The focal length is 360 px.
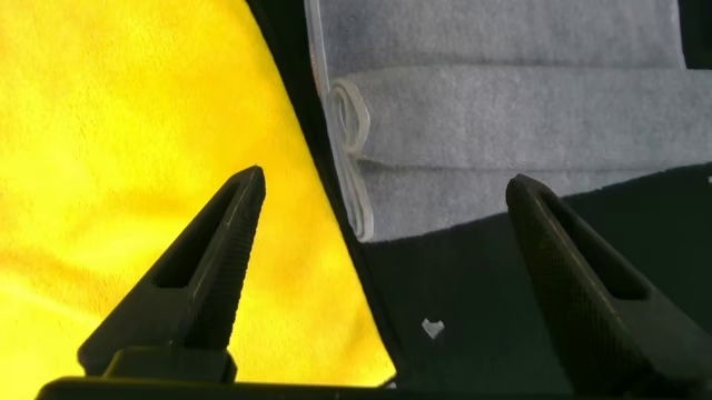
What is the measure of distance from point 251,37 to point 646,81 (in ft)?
0.97

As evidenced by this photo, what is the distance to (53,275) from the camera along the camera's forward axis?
0.17 m

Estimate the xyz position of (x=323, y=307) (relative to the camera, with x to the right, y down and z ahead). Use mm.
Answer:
(-15, 63, 210)

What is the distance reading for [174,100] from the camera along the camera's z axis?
7.36 inches

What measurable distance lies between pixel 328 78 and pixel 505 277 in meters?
0.18

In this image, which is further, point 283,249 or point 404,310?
point 404,310

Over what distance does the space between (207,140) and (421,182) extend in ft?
0.42

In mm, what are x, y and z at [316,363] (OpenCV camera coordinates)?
(-19, 96, 207)

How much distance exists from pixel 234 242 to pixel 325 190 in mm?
119

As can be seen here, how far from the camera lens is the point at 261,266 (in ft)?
0.66

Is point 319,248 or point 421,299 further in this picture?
point 421,299

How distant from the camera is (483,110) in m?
0.23

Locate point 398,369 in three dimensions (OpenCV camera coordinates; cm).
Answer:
(3.2, 11.0, 23.1)

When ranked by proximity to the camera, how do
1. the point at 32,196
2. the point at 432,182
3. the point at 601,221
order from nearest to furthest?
1. the point at 32,196
2. the point at 432,182
3. the point at 601,221

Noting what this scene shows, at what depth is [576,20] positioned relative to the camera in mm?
269

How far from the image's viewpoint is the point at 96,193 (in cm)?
17.5

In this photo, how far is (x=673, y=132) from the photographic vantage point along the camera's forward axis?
0.920ft

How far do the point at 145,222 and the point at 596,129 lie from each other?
304 millimetres

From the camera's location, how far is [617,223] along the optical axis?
291mm

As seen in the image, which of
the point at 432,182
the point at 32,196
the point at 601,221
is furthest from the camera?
the point at 601,221

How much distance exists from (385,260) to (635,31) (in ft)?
0.93

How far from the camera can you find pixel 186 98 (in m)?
0.19

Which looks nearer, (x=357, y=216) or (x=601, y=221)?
(x=357, y=216)
